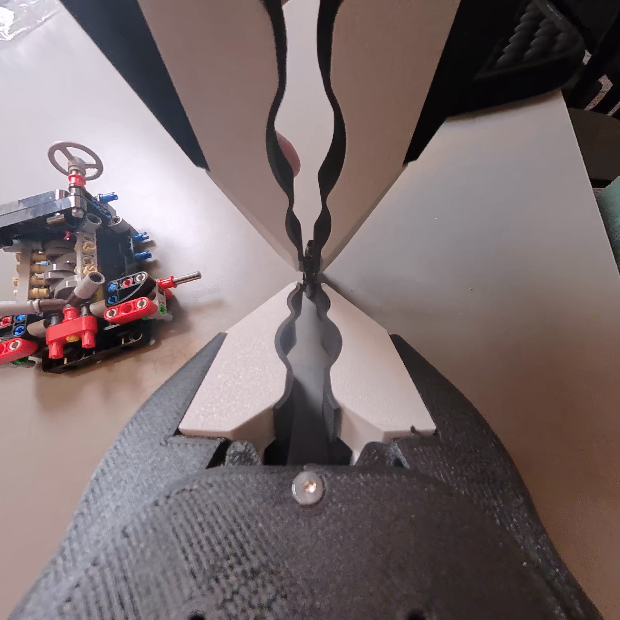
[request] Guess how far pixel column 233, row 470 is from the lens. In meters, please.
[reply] 0.053 m.
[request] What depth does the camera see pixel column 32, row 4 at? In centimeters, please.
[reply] 28.2 cm.
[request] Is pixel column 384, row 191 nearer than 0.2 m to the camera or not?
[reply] Yes.
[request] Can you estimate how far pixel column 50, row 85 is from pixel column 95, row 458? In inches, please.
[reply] 13.2 in.
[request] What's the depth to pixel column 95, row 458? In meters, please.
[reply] 0.137 m.
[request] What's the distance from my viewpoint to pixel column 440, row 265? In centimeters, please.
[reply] 16.6 cm.
